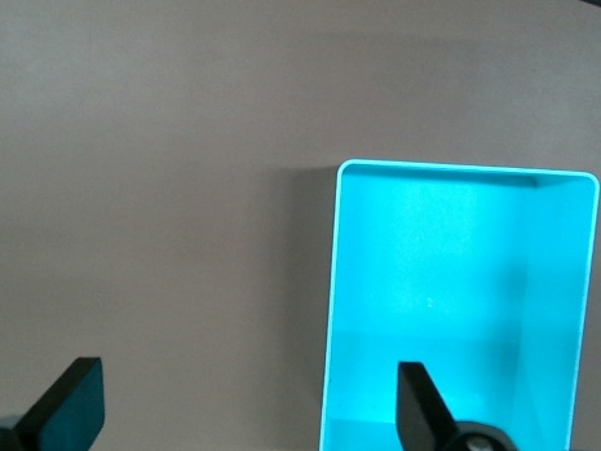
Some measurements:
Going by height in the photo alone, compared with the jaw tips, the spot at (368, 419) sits lower.
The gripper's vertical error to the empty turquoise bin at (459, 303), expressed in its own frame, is 11 cm down.
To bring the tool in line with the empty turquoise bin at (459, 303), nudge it right.
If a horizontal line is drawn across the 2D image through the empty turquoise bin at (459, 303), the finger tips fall below it.
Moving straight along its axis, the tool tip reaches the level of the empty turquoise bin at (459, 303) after 38 cm.
